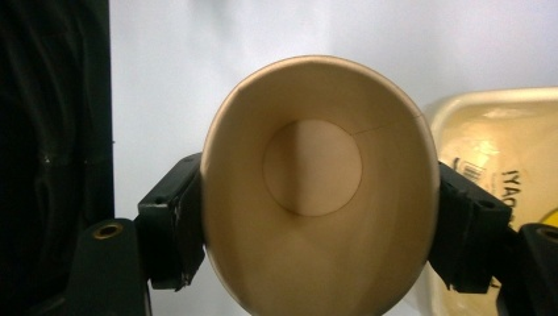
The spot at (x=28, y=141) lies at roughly 0.263 metres from the camera.
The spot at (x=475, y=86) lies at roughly 0.313 metres from the camera.
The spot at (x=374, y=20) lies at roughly 0.312 metres from the camera.
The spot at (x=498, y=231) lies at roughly 0.066 metres from the camera.
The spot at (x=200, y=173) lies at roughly 0.078 metres from the camera.
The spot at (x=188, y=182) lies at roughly 0.075 metres from the camera.
